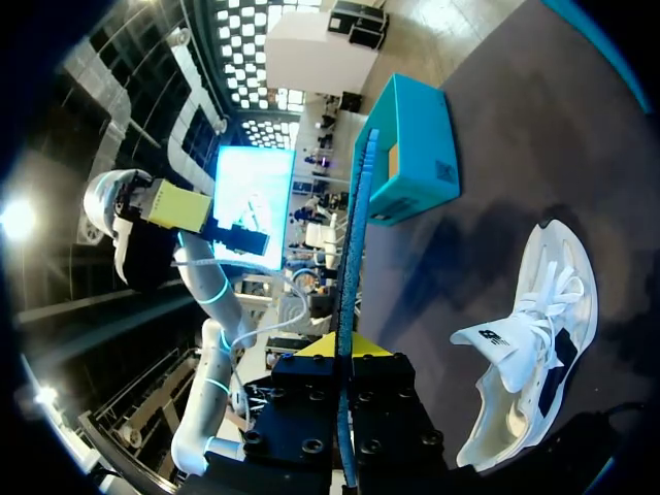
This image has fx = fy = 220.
Input: Could you estimate how much farther pixel [275, 93] is from the camera than pixel [224, 215]? (in metres) Round it.
Output: 3.2
Input: Give the 3D distance separating pixel [343, 361] and pixel [513, 195]. (in metres) Round it.
Output: 0.3
Input: farther from camera: pixel [343, 361] than pixel [274, 349]?
Output: No.
Input: what depth is pixel [275, 242] at
(in metres) Round it.
Output: 1.7
